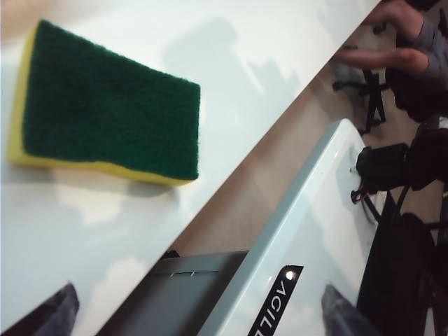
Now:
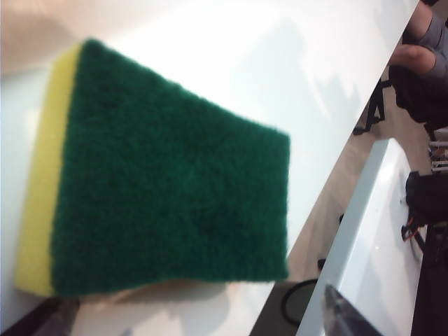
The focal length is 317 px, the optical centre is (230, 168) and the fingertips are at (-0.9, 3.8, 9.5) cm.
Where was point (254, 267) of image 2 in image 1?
[168, 167]
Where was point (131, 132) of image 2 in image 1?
[70, 73]
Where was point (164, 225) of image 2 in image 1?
[95, 130]
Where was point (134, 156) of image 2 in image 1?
[72, 87]
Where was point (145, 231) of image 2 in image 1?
[80, 131]
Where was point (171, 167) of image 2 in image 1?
[100, 98]
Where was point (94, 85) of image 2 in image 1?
[45, 45]
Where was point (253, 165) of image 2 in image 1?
[167, 103]
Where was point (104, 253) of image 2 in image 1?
[53, 136]
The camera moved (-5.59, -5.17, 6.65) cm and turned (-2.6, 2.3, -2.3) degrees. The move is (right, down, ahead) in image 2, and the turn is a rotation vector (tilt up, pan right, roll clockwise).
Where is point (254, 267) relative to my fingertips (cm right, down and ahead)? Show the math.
Same point in image 1: (168, 167)
Lens distortion: small
With the camera's turn undone = (168, 167) rotated by (2.6, -2.3, 2.3) degrees = (155, 150)
Disparity in y = 150 - 267 = -117 px
Pixels from centre = 150 - 168 = -18 px
Depth = (focal length * move down - pixels from centre * move ahead) / disparity = (317 * (-5.17) - (-18) * 6.65) / (-117) = (-1638.89 - (-119.7)) / (-117) = -1519.19 / (-117) = 13.0 cm
Right of the camera = (x - centre x) * depth / focal length = (254 - 230) * 13.0 / 317 = 1.0 cm
Down from the camera = (y - centre y) * depth / focal length = (267 - 168) * 13.0 / 317 = 4.1 cm
From the fingertips = (right, down, depth) - fingertips = (1.0, 4.1, 13.0) - (-0.9, 3.8, 9.5) = (1.9, 0.3, 3.5) cm
Between the fingers? no
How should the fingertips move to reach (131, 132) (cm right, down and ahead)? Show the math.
Same point in image 1: (70, 73)
Lens distortion: small
With the camera's turn undone = (70, 73) rotated by (2.6, -2.3, 2.3) degrees = (55, 48)
Disparity in y = 48 - 132 = -84 px
Pixels from centre = 48 - 168 = -120 px
Depth = (focal length * move down - pixels from centre * move ahead) / disparity = (317 * (-5.17) - (-120) * 6.65) / (-84) = (-1638.89 - (-798)) / (-84) = -840.89 / (-84) = 10.0 cm
Right of the camera = (x - centre x) * depth / focal length = (131 - 230) * 10.0 / 317 = -3.1 cm
Down from the camera = (y - centre y) * depth / focal length = (132 - 168) * 10.0 / 317 = -1.1 cm
From the fingertips = (right, down, depth) - fingertips = (-3.1, -1.1, 10.0) - (-0.9, 3.8, 9.5) = (-2.2, -4.9, 0.5) cm
Between the fingers? no
